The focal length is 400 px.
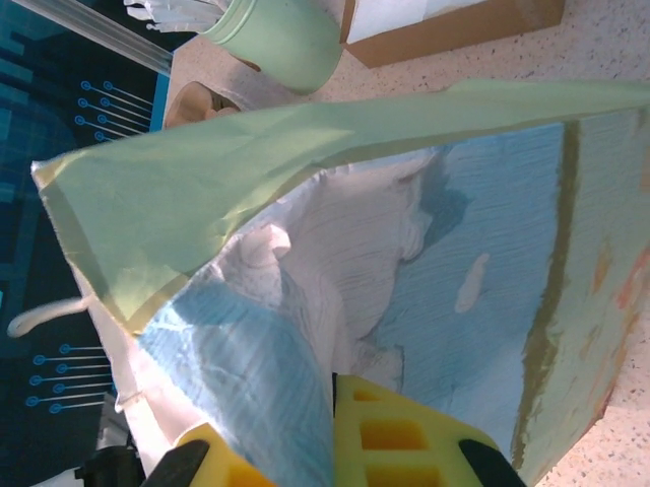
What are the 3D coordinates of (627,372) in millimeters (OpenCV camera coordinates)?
(209, 87, 274)

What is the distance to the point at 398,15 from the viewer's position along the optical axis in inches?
15.25

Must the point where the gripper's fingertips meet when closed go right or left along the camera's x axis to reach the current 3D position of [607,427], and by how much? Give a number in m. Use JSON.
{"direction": "right", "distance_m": 0.196}

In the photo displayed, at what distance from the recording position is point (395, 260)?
0.324 ft

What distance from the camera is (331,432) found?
0.06 meters

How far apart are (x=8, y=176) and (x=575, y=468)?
0.90 meters

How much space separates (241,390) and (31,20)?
0.96 metres

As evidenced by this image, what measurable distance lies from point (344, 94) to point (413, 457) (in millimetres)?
490

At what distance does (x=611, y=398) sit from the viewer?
27.7 cm

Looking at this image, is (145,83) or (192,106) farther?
(145,83)

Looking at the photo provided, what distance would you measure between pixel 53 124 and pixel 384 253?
0.88 metres

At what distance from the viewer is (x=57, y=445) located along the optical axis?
29.26 inches

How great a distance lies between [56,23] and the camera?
75.7 cm

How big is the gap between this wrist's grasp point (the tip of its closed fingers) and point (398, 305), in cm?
3.0

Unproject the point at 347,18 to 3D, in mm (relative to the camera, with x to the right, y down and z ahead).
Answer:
(23, -251, 433)

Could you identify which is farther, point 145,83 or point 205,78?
point 145,83

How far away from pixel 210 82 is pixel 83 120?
288 mm

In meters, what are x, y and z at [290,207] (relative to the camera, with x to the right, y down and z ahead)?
(-0.006, -0.007, 0.067)

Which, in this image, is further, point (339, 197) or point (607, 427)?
point (607, 427)

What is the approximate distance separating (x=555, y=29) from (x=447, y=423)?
15.48 inches

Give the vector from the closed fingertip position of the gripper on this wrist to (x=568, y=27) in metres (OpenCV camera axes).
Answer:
(0.204, -0.222, 0.242)

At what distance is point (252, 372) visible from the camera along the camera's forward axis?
0.06 m

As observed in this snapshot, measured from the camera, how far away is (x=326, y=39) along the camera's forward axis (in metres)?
0.49

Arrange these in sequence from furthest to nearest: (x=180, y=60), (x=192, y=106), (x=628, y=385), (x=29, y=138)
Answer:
(x=180, y=60)
(x=29, y=138)
(x=192, y=106)
(x=628, y=385)

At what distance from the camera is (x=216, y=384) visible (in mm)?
54

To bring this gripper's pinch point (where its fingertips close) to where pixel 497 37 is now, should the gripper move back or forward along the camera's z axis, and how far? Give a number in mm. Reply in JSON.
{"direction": "forward", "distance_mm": 277}

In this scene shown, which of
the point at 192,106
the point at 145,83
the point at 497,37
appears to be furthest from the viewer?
the point at 145,83
